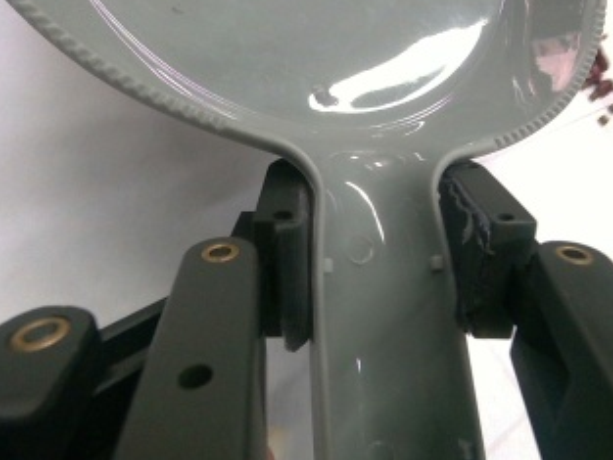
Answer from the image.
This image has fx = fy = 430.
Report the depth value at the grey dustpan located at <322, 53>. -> 121 millimetres
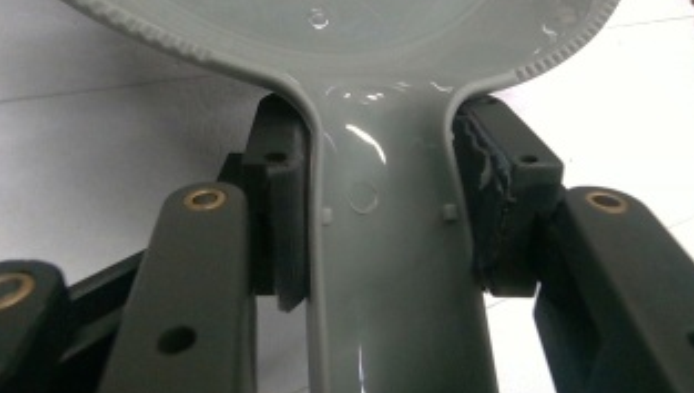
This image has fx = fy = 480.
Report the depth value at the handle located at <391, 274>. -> 87 millimetres
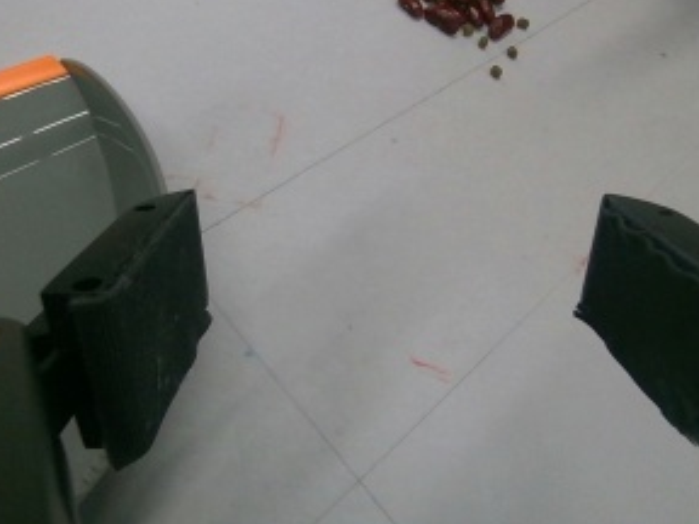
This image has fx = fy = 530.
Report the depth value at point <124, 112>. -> 181 millimetres
